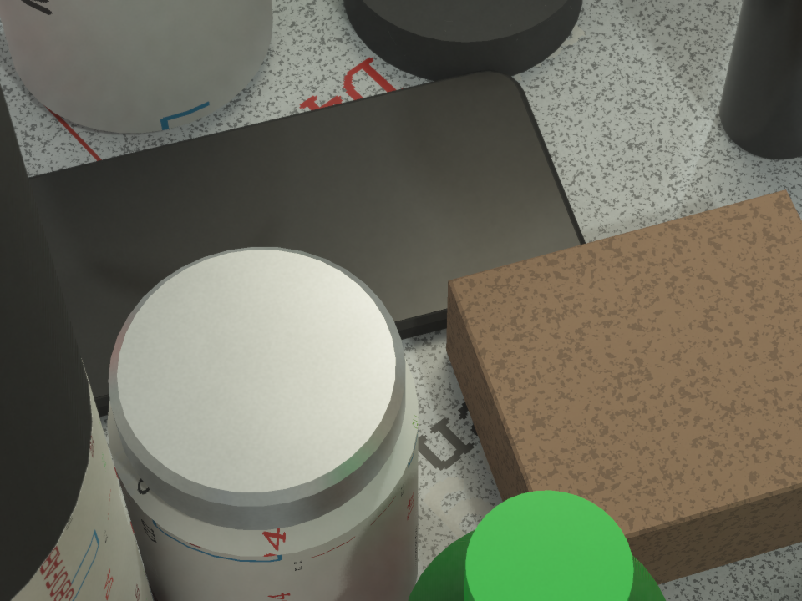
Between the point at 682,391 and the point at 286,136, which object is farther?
the point at 286,136

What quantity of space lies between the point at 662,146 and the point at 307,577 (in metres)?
0.195

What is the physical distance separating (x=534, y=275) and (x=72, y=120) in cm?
14.5

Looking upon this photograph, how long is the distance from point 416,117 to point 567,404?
114 mm

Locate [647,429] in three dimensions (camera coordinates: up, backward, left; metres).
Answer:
(-0.030, -0.463, -0.058)

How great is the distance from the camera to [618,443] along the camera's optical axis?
46.1 cm

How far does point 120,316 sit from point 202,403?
12.6cm

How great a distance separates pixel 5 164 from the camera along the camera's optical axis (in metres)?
0.263

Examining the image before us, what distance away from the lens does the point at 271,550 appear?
396 millimetres

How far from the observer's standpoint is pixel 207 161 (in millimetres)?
538

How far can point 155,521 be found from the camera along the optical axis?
1.315 feet

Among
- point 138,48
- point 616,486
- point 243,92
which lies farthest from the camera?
point 243,92

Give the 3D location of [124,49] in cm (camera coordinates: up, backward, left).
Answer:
(6.5, -51.4, 7.2)

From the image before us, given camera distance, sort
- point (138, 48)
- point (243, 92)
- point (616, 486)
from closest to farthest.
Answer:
point (616, 486) → point (138, 48) → point (243, 92)

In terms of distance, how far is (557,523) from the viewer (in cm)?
35.7

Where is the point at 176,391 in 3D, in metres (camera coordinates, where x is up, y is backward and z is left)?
(-0.018, -0.394, 0.045)

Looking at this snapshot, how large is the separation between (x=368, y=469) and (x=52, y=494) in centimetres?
9.5

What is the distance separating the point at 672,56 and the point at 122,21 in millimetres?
161

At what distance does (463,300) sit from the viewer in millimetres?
482

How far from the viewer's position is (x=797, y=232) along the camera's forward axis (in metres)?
0.491

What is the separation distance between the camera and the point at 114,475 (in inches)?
14.24

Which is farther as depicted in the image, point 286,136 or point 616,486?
point 286,136

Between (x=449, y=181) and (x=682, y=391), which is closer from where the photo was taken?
(x=682, y=391)
